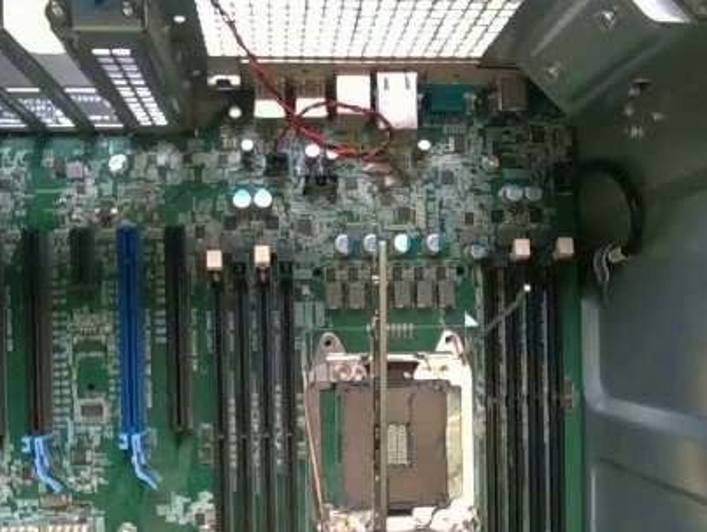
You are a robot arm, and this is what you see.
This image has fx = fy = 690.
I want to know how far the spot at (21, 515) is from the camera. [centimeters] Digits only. 29.4
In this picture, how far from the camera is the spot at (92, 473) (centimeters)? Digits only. 29.9
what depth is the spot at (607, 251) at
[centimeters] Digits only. 30.7
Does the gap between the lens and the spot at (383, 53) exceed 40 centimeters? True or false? False
